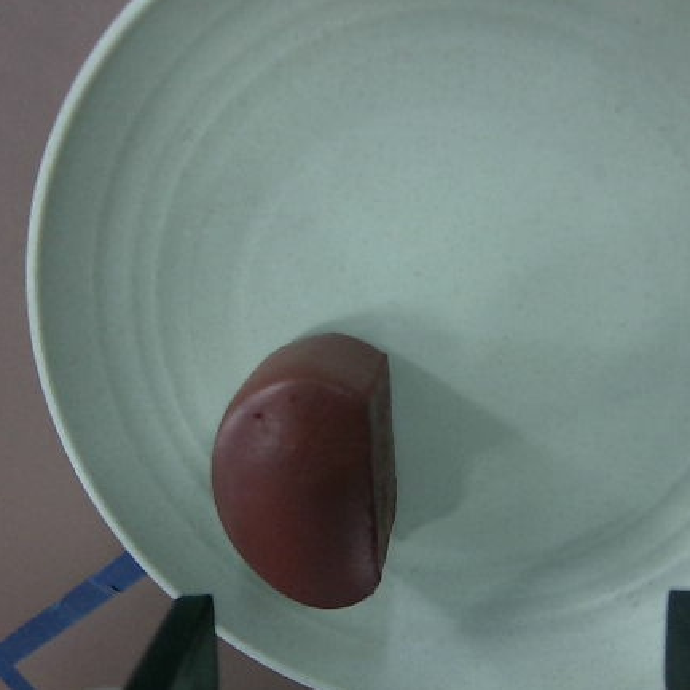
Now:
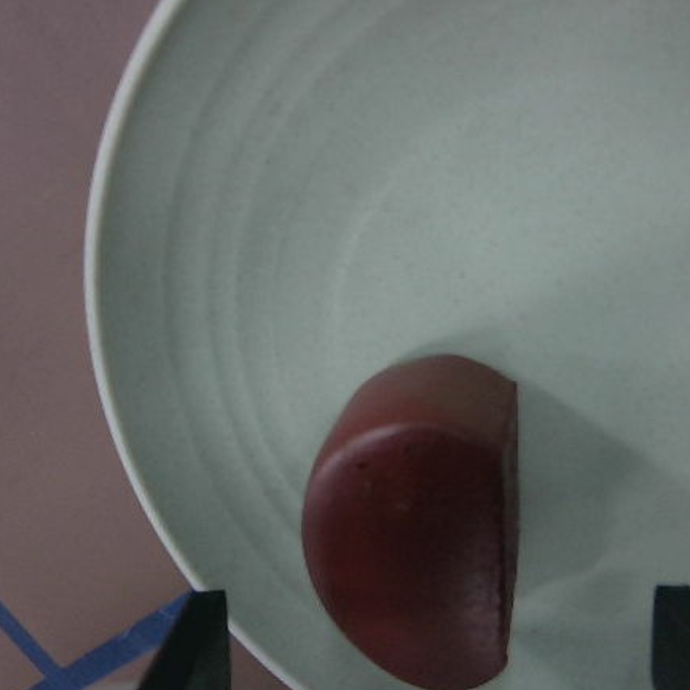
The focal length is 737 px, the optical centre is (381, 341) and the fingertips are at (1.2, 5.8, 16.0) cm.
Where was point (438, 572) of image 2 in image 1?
[320, 501]
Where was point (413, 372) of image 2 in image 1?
[302, 345]
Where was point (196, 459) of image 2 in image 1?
[122, 430]
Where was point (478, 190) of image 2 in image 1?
[352, 200]
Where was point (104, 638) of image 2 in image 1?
[35, 612]
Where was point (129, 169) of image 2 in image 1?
[66, 182]
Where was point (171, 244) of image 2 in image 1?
[101, 245]
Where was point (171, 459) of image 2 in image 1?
[100, 430]
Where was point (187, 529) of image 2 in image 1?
[114, 491]
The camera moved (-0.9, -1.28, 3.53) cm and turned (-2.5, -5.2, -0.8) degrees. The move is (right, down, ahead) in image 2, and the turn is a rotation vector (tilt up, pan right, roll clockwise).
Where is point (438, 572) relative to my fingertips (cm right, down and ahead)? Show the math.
In image 1: (320, 501)
Lens distortion: small
Without the rotation = (320, 501) rotated by (2.5, 5.2, 0.8) degrees = (385, 467)
Shift in y = 467 - 572 = -105 px
Pixels from centre = 467 - 341 = 126 px
Depth = (focal length × move down - pixels from centre × move ahead) / shift = (737 × (-1.28) - 126 × 3.53) / (-105) = (-943.36 - 444.78) / (-105) = -1388.14 / (-105) = 13.2 cm
Right of the camera = (x - centre x) × depth / focal length = (438 - 381) × 13.2 / 737 = 1.0 cm
Down from the camera = (y - centre y) × depth / focal length = (572 - 341) × 13.2 / 737 = 4.1 cm
Offset = (right, down, depth) - fingertips = (1.0, 4.1, 13.2) - (1.2, 5.8, 16.0) = (-0.2, -1.7, -2.8) cm
Between the fingers? no
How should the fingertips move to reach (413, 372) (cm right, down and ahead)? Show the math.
In image 1: (302, 345)
Lens distortion: small
Without the rotation = (302, 345) rotated by (2.5, 5.2, 0.8) degrees = (369, 312)
Shift in y = 312 - 372 = -60 px
Pixels from centre = 312 - 341 = -29 px
Depth = (focal length × move down - pixels from centre × move ahead) / shift = (737 × (-1.28) - (-29) × 3.53) / (-60) = (-943.36 - (-102.37)) / (-60) = -840.99 / (-60) = 14.0 cm
Right of the camera = (x - centre x) × depth / focal length = (413 - 381) × 14.0 / 737 = 0.6 cm
Down from the camera = (y - centre y) × depth / focal length = (372 - 341) × 14.0 / 737 = 0.6 cm
Offset = (right, down, depth) - fingertips = (0.6, 0.6, 14.0) - (1.2, 5.8, 16.0) = (-0.6, -5.2, -2.0) cm
Between the fingers? no
